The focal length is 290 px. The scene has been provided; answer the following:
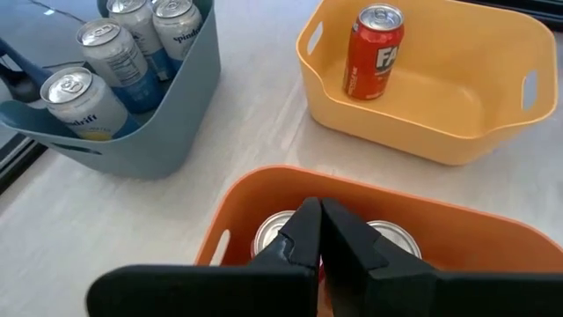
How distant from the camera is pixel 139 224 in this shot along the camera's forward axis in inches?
14.41

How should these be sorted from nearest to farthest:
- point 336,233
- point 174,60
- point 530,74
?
1. point 336,233
2. point 530,74
3. point 174,60

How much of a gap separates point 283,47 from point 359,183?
1.222ft

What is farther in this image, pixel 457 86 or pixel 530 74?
pixel 457 86

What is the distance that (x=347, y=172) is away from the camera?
0.39 metres

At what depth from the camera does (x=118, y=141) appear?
0.932 ft

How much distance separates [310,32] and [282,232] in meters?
0.36

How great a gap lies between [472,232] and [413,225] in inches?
1.92

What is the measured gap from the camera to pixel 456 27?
1.285 ft

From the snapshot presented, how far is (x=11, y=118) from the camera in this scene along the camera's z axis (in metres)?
0.31

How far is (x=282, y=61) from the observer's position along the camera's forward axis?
1.674 ft

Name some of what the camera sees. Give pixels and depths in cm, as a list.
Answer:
- orange bin (457,231): 26.0 cm

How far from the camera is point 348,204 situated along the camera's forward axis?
0.27 metres

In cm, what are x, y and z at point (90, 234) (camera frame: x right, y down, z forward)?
(-24.8, 9.4, 36.1)

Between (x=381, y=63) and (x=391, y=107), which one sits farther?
(x=391, y=107)

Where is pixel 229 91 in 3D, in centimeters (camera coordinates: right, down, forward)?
(-9.2, -11.8, 47.7)

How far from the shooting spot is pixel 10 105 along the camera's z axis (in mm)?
321

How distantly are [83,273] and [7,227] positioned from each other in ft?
0.44
